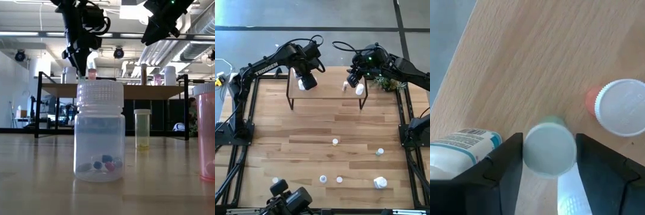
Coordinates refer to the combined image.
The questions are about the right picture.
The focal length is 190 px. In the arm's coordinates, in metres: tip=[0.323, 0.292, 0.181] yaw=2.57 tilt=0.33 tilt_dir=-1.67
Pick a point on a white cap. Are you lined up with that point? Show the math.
White cap: pixel (549, 148)
Where the gripper would land: (553, 142)
Gap right in the picture: about -0.001 m
Gap up in the picture: about 0.001 m
Picture right, in the arm's axes = (cos(yaw), sin(yaw)) = (cos(2.57), sin(2.57)) = (-0.841, 0.541)
Picture up, in the arm's axes = (-sin(yaw), cos(yaw)) = (-0.541, -0.841)
Move = gap right * picture right + gap up * picture up = -0.001 * (-0.841, 0.541) + 0.001 * (-0.541, -0.841) = (0.000, -0.001) m
Target = tip + move = (0.323, 0.292) + (0.000, -0.001) = (0.323, 0.291) m
Length of the move = sqrt(0.000^2 + (-0.001)^2) = 0.001 m
Lined up (within 0.02 m)? 0.001 < 0.02, so yes
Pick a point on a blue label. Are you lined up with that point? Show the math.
Blue label: pixel (456, 148)
Where the gripper would land: (553, 142)
Gap right in the picture: about -0.052 m
Gap up in the picture: about -0.002 m
Picture right, in the arm's axes = (cos(yaw), sin(yaw)) = (cos(2.57), sin(2.57)) = (-0.841, 0.541)
Picture up, in the arm's axes = (-sin(yaw), cos(yaw)) = (-0.541, -0.841)
Move = gap right * picture right + gap up * picture up = -0.052 * (-0.841, 0.541) + (-0.002) * (-0.541, -0.841) = (0.045, -0.026) m
Target = tip + move = (0.323, 0.292) + (0.045, -0.026) = (0.368, 0.266) m
Length of the move = sqrt(0.045^2 + (-0.026)^2) = 0.052 m
Lined up (within 0.02 m)? 0.052 >= 0.02, so no
